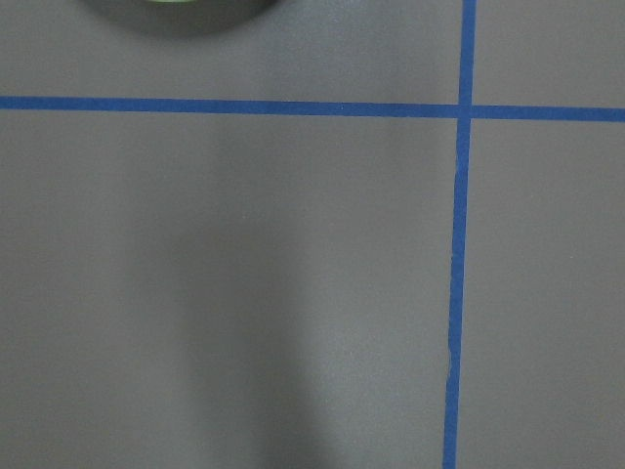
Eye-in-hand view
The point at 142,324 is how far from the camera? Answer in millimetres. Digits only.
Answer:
357
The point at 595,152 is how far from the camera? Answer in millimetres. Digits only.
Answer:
341
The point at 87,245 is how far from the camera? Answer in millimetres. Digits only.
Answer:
354
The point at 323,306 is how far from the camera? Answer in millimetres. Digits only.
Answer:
353
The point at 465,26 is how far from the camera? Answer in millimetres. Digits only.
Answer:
337
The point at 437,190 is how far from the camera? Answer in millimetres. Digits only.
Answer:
345
